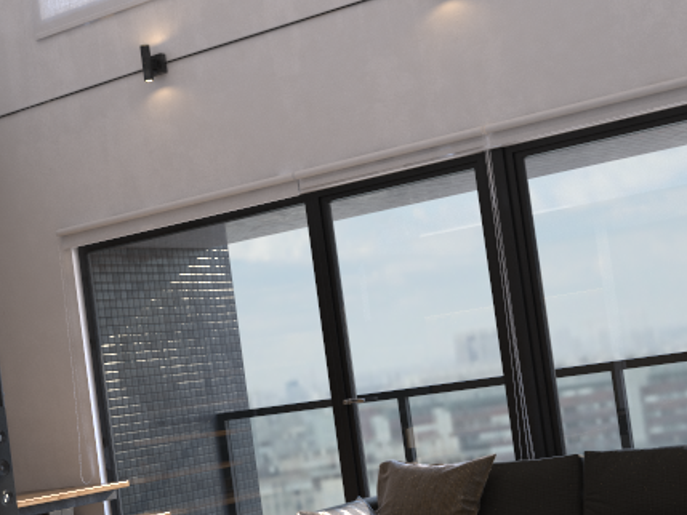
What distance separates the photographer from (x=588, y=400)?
6.21 meters

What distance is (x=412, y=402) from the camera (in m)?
6.70

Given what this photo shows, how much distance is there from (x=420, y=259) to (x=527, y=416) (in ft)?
3.00

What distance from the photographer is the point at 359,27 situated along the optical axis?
22.2 feet

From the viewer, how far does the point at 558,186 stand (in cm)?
630

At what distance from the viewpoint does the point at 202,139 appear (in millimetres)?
7284

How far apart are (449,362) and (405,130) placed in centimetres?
110

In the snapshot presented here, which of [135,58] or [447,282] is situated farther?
[135,58]

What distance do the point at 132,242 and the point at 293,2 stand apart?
159cm

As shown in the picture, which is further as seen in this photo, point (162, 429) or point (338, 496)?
point (162, 429)

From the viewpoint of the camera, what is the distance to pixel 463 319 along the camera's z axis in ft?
21.5

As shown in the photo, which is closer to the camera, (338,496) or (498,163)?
(498,163)

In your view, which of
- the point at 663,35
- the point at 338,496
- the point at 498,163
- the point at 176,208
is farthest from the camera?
the point at 176,208

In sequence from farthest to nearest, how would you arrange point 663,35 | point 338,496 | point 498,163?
point 338,496 → point 498,163 → point 663,35

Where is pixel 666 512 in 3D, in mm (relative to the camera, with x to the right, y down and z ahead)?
(1224, 967, 5343)

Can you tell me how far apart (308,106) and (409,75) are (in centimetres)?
58

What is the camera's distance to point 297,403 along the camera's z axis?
7040 millimetres

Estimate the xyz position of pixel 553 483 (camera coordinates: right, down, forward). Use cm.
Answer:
(84, 91, 567)

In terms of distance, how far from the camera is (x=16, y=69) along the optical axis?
8.01 meters

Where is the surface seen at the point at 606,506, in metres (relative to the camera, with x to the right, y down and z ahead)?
(1.02, 0.97, 5.49)

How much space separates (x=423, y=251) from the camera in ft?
21.9

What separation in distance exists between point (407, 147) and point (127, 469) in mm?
2462

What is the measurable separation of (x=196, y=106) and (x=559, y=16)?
6.66 ft
